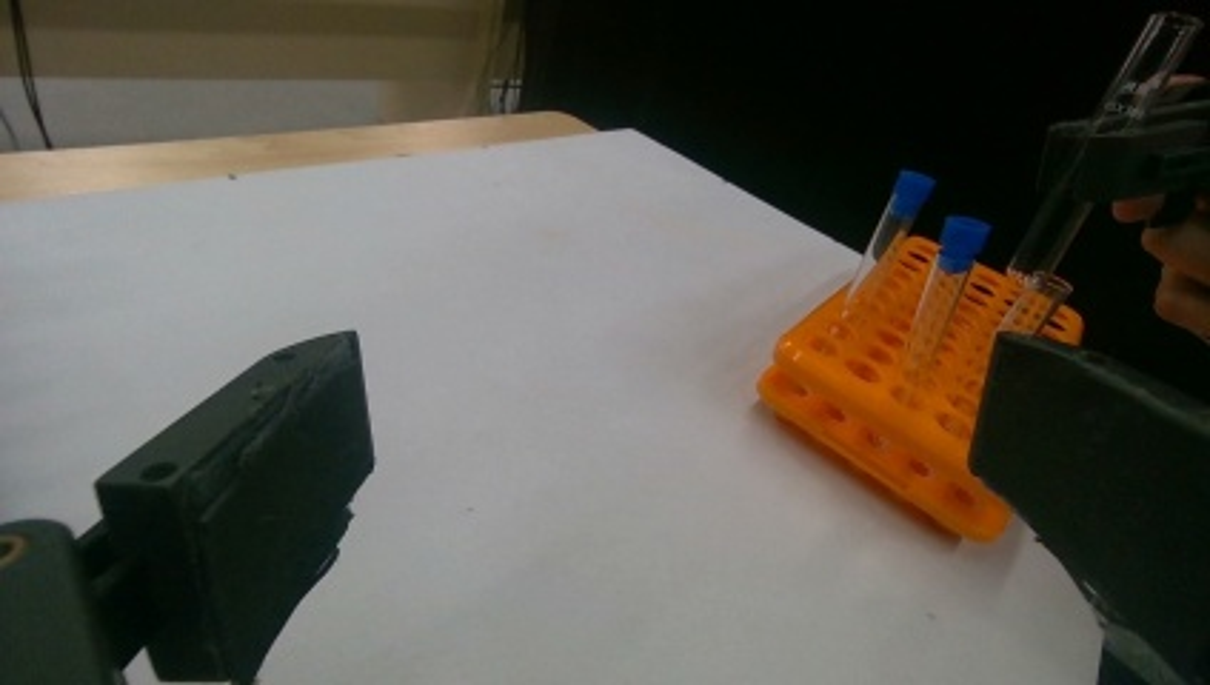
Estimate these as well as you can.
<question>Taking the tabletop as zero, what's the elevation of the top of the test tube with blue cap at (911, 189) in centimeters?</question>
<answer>approx. 12.5 centimeters</answer>
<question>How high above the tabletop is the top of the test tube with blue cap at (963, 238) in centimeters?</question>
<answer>approx. 12.8 centimeters</answer>
